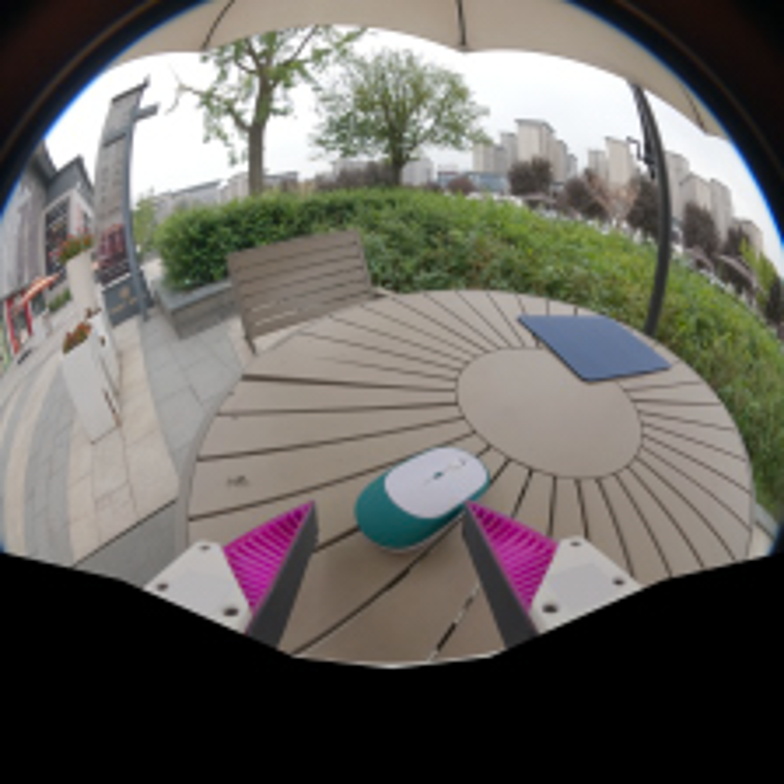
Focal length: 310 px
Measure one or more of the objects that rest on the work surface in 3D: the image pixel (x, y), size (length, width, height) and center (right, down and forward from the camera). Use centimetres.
teal and white mouse: [407, 505]; [9.4, 5.1, 2.7]; [2.3, 7.4, 20.0] cm

